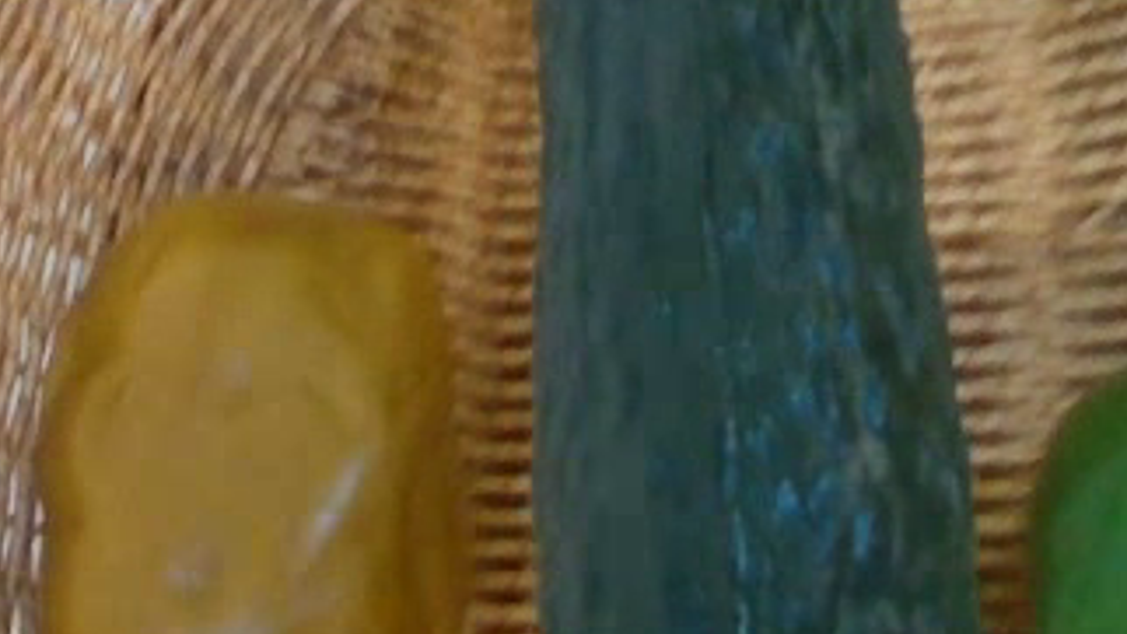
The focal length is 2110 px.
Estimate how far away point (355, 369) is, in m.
0.28
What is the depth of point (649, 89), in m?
0.16
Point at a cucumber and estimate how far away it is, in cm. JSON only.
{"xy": [750, 432], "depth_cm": 15.3}
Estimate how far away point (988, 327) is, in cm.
31.3
